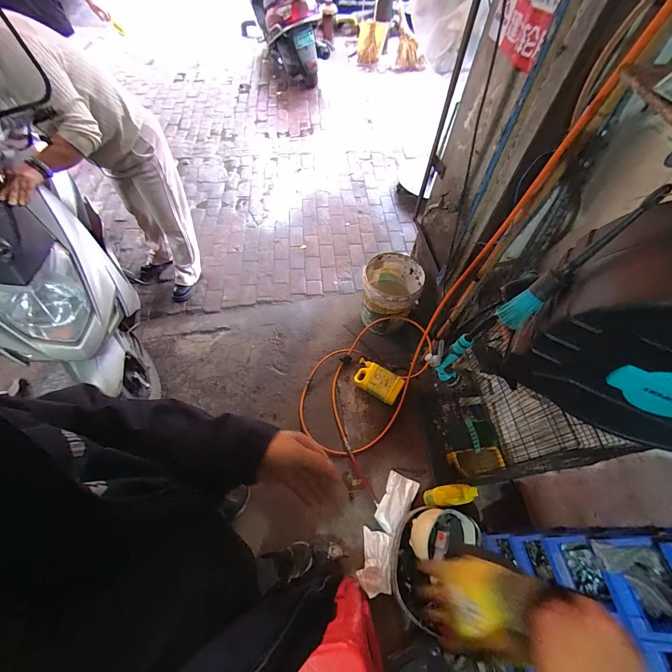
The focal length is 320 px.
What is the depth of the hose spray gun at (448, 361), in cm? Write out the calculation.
Opposite edges: (465, 333), (444, 382)
Real size ≈ 15.3 cm
Size in pixels = √((465 - 444)² + (382 - 333)²) = 53 px
Distance = focal length × real size / size in pixels = 320 × 15.3 / 53 = 92.4 cm
